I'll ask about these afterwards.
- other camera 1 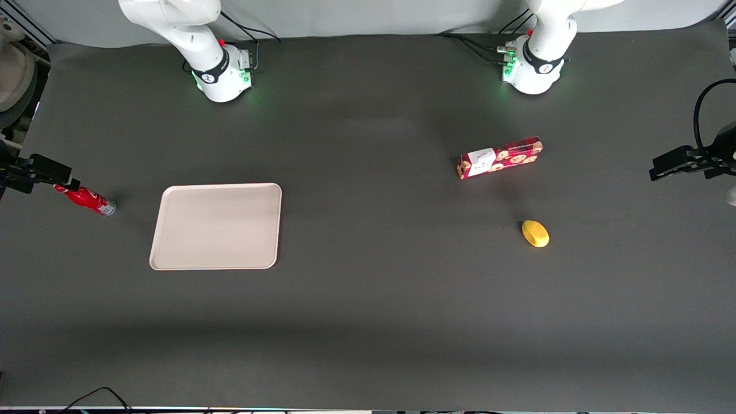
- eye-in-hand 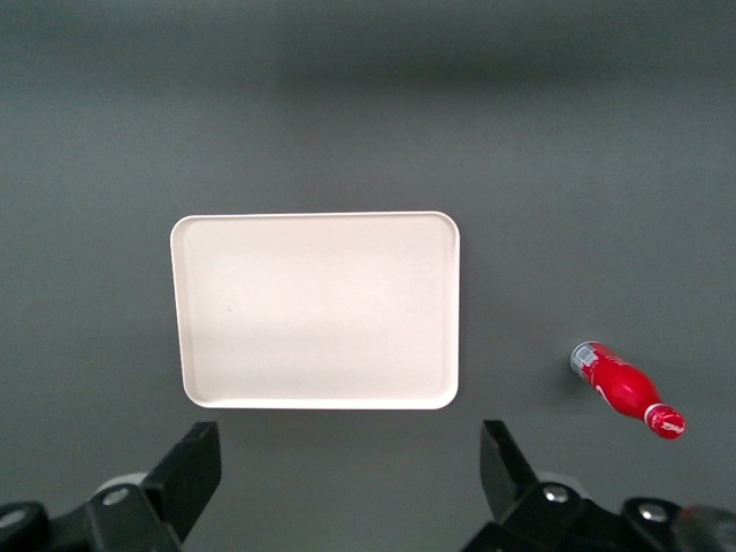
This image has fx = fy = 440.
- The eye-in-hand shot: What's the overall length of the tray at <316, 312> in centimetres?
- approximately 38.0 cm
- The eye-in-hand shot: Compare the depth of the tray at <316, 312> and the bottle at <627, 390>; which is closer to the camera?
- the bottle
